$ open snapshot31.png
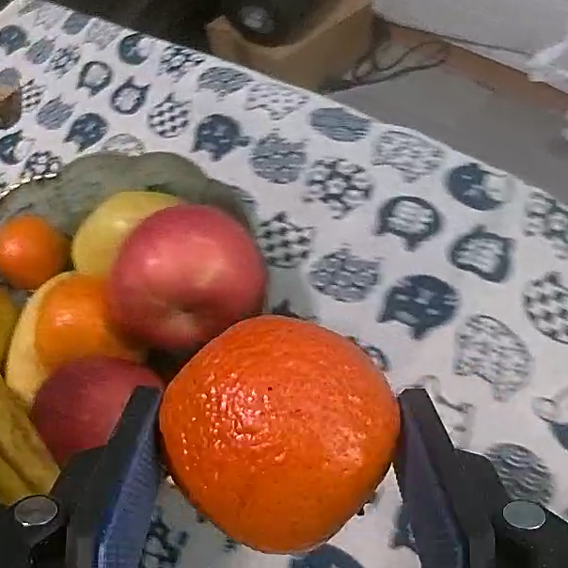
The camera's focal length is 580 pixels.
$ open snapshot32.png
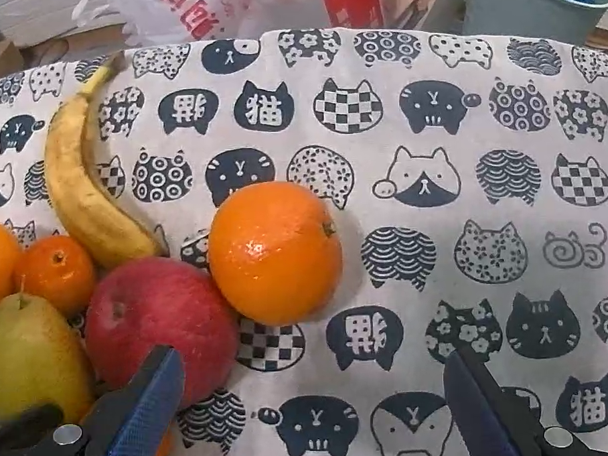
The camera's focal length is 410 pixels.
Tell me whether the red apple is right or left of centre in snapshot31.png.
left
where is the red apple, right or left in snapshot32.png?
left
